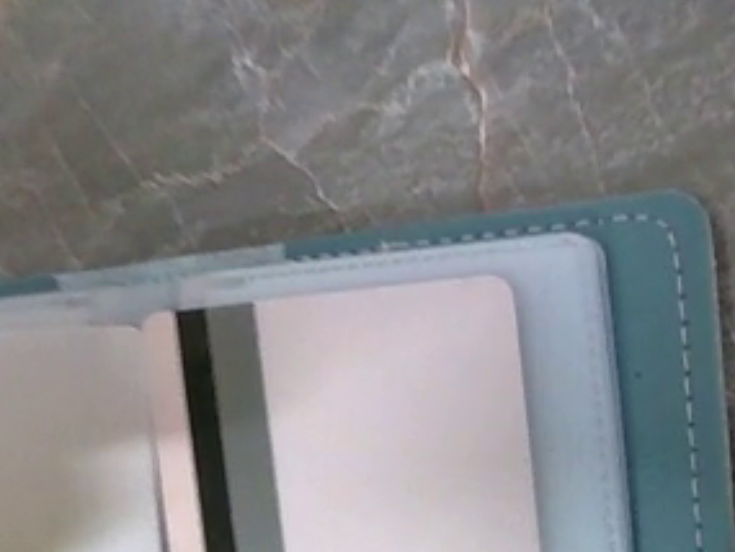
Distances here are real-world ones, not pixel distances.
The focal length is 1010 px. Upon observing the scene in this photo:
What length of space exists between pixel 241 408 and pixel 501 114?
0.052 m

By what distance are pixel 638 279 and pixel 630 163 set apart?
0.60 inches

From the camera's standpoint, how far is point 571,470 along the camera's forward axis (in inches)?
4.72

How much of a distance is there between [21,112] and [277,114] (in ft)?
0.158

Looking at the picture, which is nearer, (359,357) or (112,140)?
(359,357)

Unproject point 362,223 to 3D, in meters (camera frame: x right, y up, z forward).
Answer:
(0.000, 0.007, 0.141)

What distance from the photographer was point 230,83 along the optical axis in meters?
0.151

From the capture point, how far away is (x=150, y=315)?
0.145 metres

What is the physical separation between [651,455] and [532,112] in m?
0.046

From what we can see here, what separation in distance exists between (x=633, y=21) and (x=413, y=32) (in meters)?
0.030

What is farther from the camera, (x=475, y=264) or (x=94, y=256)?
(x=94, y=256)

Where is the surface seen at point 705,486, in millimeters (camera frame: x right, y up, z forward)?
(40, -25, 114)

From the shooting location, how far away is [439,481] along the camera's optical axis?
0.415ft

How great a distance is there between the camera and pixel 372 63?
0.457 ft

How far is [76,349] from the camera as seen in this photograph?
154mm

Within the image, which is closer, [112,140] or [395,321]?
[395,321]

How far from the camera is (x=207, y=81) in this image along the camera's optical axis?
6.00 inches

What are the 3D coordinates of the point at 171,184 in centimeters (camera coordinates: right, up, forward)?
(-2.9, 1.3, 15.6)

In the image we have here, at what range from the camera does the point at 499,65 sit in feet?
0.428

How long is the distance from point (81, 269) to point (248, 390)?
0.044m

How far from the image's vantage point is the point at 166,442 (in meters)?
0.143
